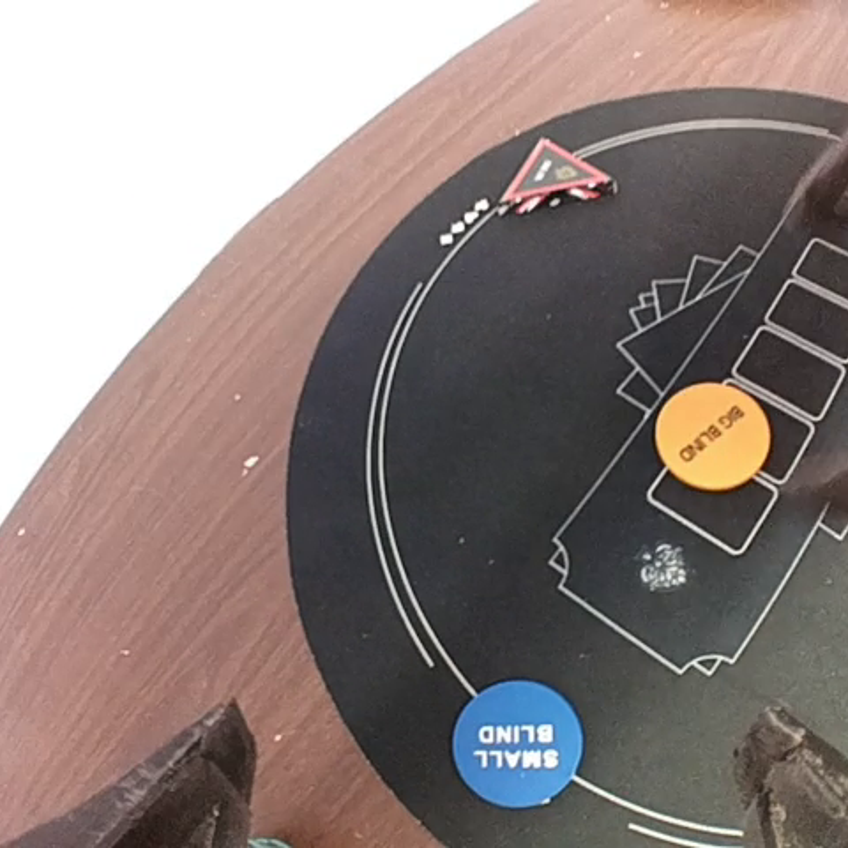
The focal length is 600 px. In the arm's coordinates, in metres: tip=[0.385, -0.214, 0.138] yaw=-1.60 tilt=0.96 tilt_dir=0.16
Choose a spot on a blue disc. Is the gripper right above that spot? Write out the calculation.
Blue disc: pixel (518, 734)
Spot straight below the gripper: (579, 745)
Offset right in the image ≈ -0.022 m
Offset up in the image ≈ 0.005 m
Image right, in the arm's axes = (cos(yaw), sin(yaw)) = (cos(-1.60), sin(-1.60)) = (-0.029, -1.000)
Image up, in the arm's axes = (-sin(yaw), cos(yaw)) = (1.000, -0.029)
Move = offset right · image right + offset up · image up = -0.022 · (-0.029, -1.000) + 0.005 · (1.000, -0.029) = (0.006, 0.022) m
Goal = tip + move = (0.385, -0.214) + (0.006, 0.022) = (0.391, -0.192) m
Length of the move = √(0.006² + 0.022²) = 0.023 m
Lined up (within 0.02 m)? 0.023 ≥ 0.02, so no
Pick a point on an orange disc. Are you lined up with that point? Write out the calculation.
Orange disc: pixel (711, 428)
Spot straight below the gripper: (579, 745)
Offset right in the image ≈ 0.062 m
Offset up in the image ≈ 0.123 m
Image right, in the arm's axes = (cos(yaw), sin(yaw)) = (cos(-1.60), sin(-1.60)) = (-0.029, -1.000)
Image up, in the arm's axes = (-sin(yaw), cos(yaw)) = (1.000, -0.029)
Move = offset right · image right + offset up · image up = 0.062 · (-0.029, -1.000) + 0.123 · (1.000, -0.029) = (0.121, -0.066) m
Goal = tip + move = (0.385, -0.214) + (0.121, -0.066) = (0.506, -0.280) m
Length of the move = √(0.121² + (-0.066)²) = 0.138 m
Lined up (within 0.02 m)? 0.138 ≥ 0.02, so no
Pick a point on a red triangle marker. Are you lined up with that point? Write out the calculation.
Red triangle marker: pixel (550, 172)
Spot straight below the gripper: (579, 745)
Offset right in the image ≈ 0.005 m (measured parallel to the ground, though from here the point appears left of the landing spot)
Offset up in the image ≈ 0.300 m
Image right, in the arm's axes = (cos(yaw), sin(yaw)) = (cos(-1.60), sin(-1.60)) = (-0.029, -1.000)
Image up, in the arm's axes = (-sin(yaw), cos(yaw)) = (1.000, -0.029)
Move = offset right · image right + offset up · image up = 0.005 · (-0.029, -1.000) + 0.300 · (1.000, -0.029) = (0.300, -0.014) m
Goal = tip + move = (0.385, -0.214) + (0.300, -0.014) = (0.685, -0.228) m
Length of the move = √(0.300² + (-0.014)²) = 0.300 m
Lined up (within 0.02 m)? 0.300 ≥ 0.02, so no
